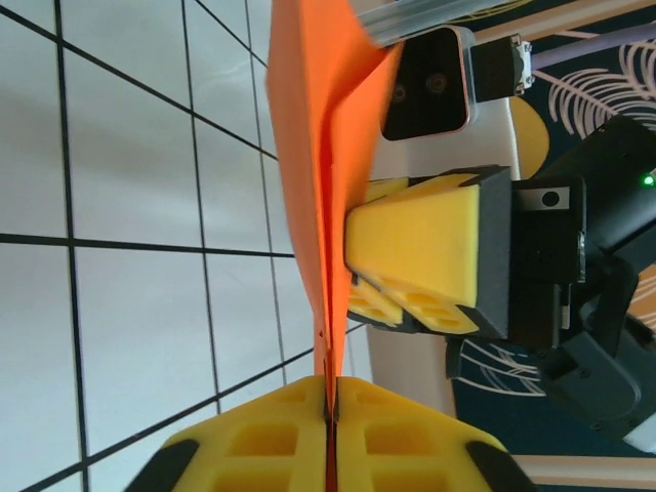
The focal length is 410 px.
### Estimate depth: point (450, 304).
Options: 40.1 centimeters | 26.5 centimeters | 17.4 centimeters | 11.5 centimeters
11.5 centimeters

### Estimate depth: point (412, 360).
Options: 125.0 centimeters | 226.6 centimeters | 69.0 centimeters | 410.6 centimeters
69.0 centimeters

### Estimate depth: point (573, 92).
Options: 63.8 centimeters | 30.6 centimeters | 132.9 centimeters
63.8 centimeters

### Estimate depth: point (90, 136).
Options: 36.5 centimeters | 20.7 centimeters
20.7 centimeters

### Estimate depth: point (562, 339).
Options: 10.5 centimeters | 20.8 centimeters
20.8 centimeters

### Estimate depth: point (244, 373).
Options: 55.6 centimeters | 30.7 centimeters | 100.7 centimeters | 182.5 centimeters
30.7 centimeters

